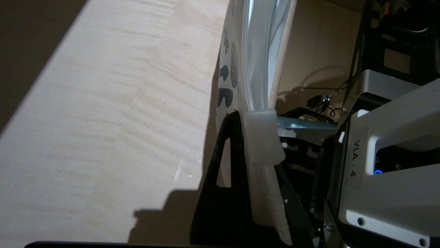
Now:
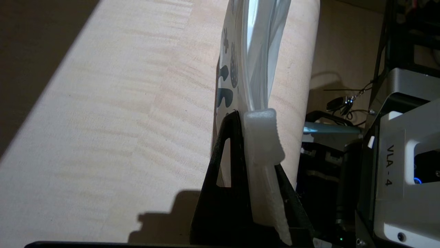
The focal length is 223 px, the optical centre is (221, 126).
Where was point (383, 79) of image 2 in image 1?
[355, 80]
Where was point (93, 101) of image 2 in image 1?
[81, 92]
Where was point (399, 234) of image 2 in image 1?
[359, 219]
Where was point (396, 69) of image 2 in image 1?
[367, 71]
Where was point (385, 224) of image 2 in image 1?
[347, 210]
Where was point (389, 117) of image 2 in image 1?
[358, 115]
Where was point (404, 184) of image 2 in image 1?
[364, 174]
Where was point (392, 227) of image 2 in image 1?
[353, 213]
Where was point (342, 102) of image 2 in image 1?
[321, 99]
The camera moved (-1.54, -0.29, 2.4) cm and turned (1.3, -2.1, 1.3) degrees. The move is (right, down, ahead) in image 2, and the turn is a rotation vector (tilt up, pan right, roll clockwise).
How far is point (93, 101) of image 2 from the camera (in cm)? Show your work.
Match in image 1: (81, 92)
Lens distortion: small
Corrected for the turn = (81, 92) rotated by (-1.3, 2.1, -1.3) degrees = (92, 101)
Disparity in x = 92 - 93 = -1 px, too small to triangulate
Depth by eye ~ 16.6 cm
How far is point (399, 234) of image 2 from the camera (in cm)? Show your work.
Match in image 1: (359, 219)
Lens distortion: small
Corrected for the turn = (359, 219) rotated by (-1.3, 2.1, -1.3) degrees = (374, 224)
Disparity in x = 374 - 399 = -25 px
Pixels from centre = 374 - 221 = 153 px
Depth = (focal length * move right - pixels from centre * move ahead) / disparity = (223 * (-1.54) - 153 * 2.4) / (-25) = (-343.42 - 367.2) / (-25) = -710.62 / (-25) = 28.4 cm
